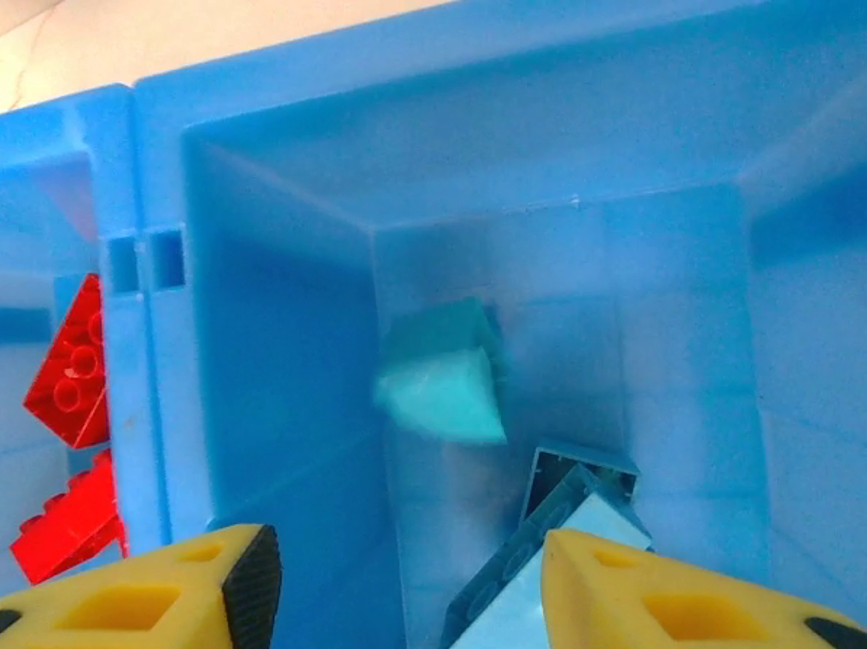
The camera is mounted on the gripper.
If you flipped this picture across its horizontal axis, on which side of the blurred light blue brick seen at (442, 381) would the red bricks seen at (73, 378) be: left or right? left
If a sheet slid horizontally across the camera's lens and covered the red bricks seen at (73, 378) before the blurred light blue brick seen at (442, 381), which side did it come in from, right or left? left
